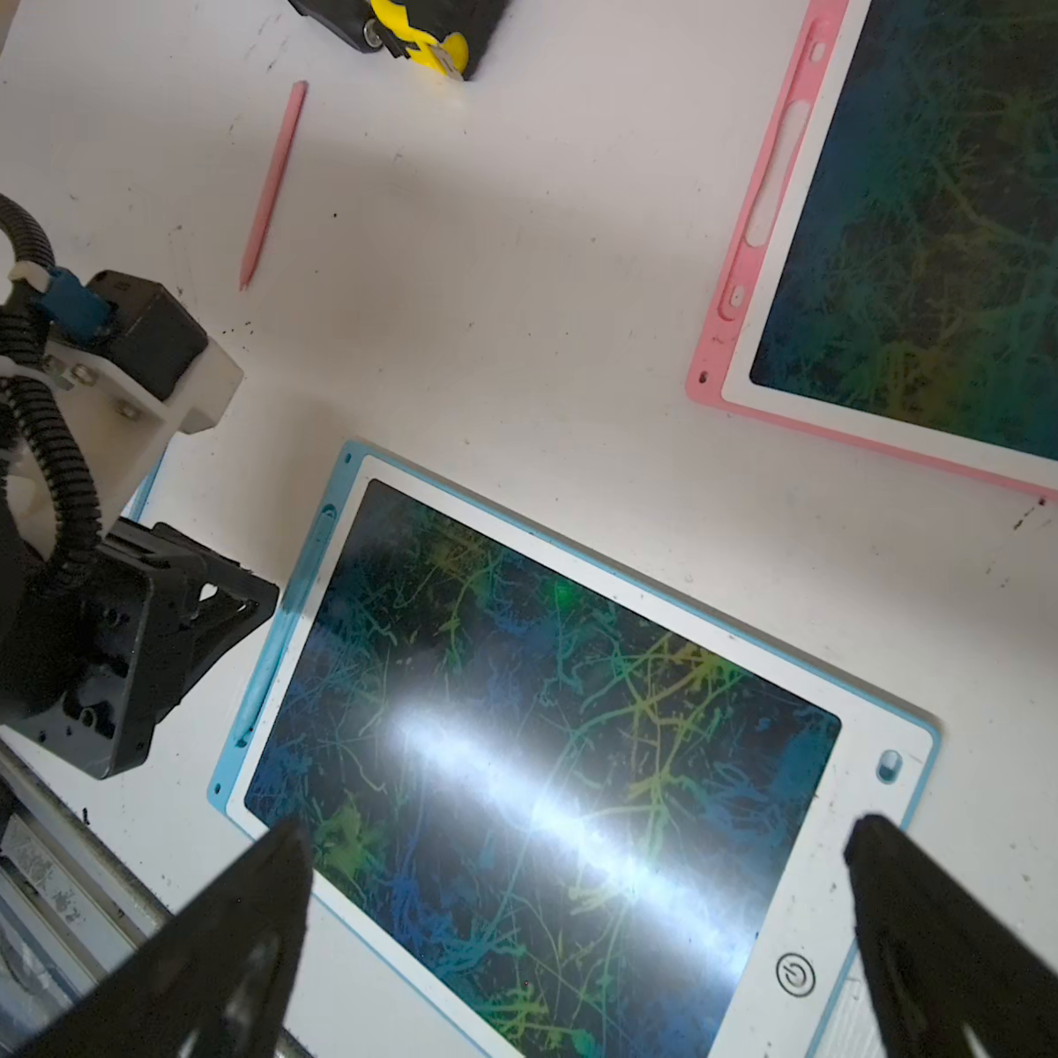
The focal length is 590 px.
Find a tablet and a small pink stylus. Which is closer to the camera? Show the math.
Tablet: pixel (578, 784), depth ~ 24.0 cm
Small pink stylus: pixel (296, 100), depth ~ 34.6 cm
Comparison: 24.0 < 34.6
Closer: tablet
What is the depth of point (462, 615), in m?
0.27
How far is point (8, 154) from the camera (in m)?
0.45
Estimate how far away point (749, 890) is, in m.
0.21
